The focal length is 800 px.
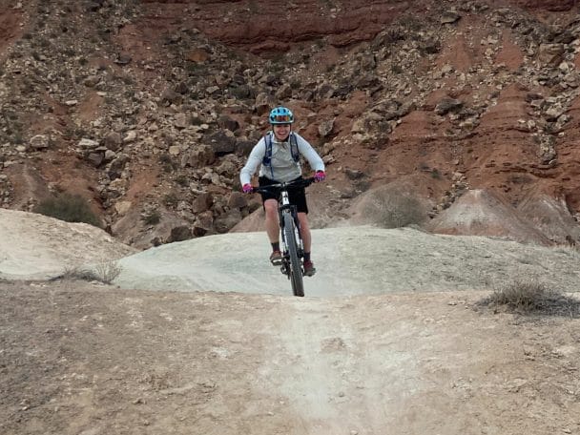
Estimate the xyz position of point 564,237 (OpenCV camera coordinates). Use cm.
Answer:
(957, 68, 2864)

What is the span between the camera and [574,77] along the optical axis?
111 feet

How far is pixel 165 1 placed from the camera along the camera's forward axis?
43532 mm

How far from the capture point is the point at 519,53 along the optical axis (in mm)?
35700

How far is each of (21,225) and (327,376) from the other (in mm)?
12233

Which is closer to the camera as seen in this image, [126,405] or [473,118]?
[126,405]

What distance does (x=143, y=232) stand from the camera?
30068mm

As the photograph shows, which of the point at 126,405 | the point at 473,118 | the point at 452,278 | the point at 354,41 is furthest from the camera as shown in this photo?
the point at 354,41

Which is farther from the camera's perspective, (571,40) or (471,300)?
(571,40)

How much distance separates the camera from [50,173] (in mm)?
32759

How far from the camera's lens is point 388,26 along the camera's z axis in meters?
41.2

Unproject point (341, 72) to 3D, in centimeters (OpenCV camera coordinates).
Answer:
(254, -722, 4012)

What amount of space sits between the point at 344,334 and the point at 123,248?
42.2ft

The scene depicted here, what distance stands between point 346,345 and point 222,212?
2608 centimetres

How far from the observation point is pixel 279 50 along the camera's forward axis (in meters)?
43.1

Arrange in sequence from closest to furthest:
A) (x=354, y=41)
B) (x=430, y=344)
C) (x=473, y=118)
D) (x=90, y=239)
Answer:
(x=430, y=344)
(x=90, y=239)
(x=473, y=118)
(x=354, y=41)

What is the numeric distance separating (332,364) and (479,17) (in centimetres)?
3506

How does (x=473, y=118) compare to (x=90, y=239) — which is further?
(x=473, y=118)

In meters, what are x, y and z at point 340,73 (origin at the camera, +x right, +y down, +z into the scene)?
(2.50, -7.18, 40.11)

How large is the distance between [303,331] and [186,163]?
92.6 feet

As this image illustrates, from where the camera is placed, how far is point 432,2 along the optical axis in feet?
133

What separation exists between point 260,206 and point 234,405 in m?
26.1

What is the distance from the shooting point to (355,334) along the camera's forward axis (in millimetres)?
6469
